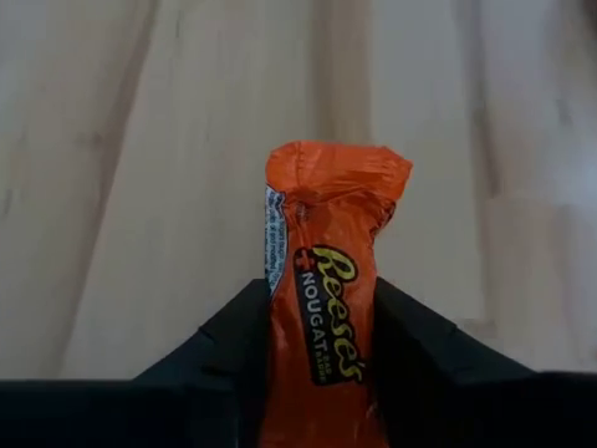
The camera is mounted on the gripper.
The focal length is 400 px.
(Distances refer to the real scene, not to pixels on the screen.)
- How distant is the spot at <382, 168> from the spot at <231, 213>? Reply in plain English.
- Just about 2.3 inches.
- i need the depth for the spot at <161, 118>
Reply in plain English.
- Approximately 5.9 inches.
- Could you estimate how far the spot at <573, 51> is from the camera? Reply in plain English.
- 8.2 inches from the camera.
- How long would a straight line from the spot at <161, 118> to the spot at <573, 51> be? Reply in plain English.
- 7.9 inches or so.
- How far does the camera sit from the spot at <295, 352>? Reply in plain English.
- Depth: 3.4 inches.
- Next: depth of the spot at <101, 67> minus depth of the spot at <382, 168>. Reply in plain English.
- It's 1.9 inches farther away.
